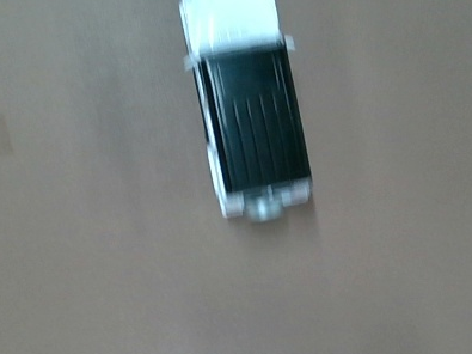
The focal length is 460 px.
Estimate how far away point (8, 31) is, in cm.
26.8
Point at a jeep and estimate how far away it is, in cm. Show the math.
Position in the image: (244, 123)
Endpoints: (200, 101), (294, 88)
Size in pixels = √((294 - 200)² + (101 - 88)²) = 95 px
Physical size ≈ 4.8 cm
Distance from the camera = focal length × physical size / size in pixels = 460 × 4.8 / 95 = 23.2 cm
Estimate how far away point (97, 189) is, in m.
0.27
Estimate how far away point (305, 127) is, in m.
0.27
